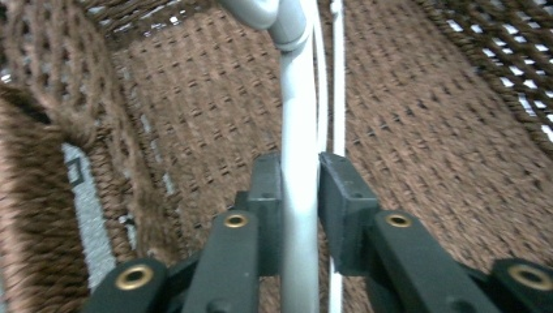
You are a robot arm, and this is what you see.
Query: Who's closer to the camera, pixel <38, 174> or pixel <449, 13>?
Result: Pixel <38, 174>
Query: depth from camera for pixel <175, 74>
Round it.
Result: 22 centimetres
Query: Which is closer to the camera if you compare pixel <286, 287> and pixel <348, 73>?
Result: Pixel <286, 287>
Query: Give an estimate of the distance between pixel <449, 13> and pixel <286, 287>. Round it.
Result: 24 centimetres
